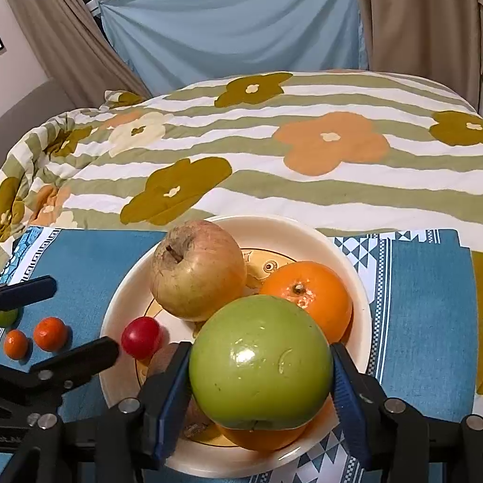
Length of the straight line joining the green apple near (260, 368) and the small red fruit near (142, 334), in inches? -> 5.8 inches
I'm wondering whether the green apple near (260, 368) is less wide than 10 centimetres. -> yes
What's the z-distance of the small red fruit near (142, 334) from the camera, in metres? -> 0.203 metres
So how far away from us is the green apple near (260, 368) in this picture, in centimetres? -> 8.7 centimetres
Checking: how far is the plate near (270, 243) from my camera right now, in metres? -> 0.239 metres
